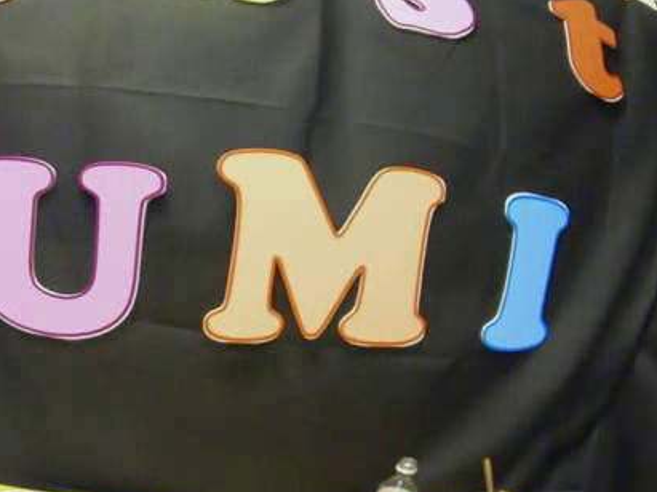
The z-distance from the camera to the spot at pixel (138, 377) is 66.5 cm.
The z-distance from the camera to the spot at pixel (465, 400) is 83.0 cm.
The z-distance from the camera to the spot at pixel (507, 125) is 84.2 cm.
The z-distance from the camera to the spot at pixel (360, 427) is 77.0 cm.
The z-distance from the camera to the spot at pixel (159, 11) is 68.7 cm.
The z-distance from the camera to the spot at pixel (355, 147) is 74.6 cm.
